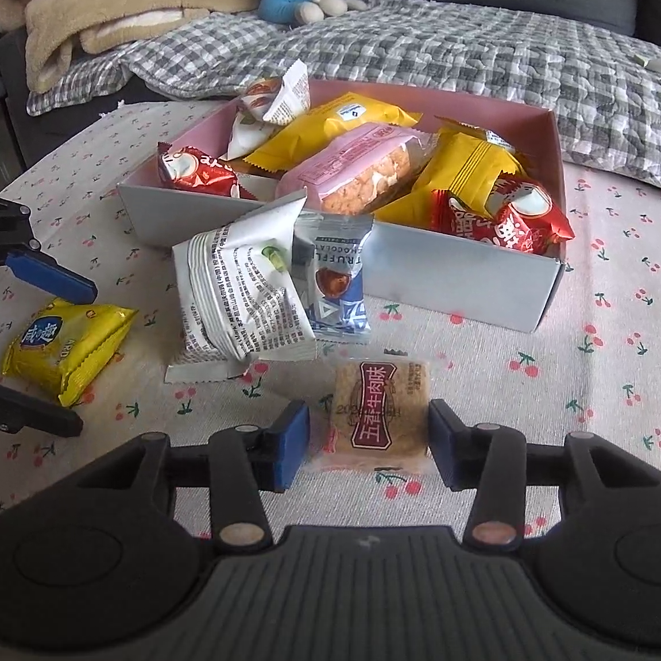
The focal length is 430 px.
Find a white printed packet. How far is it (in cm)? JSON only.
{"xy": [241, 304], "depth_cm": 16.7}
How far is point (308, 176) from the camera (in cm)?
21.2
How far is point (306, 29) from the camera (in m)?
0.464
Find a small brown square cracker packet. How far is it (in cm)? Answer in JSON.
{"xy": [378, 410], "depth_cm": 14.3}
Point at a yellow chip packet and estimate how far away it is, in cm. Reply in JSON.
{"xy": [69, 343], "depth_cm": 17.2}
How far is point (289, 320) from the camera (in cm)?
17.4
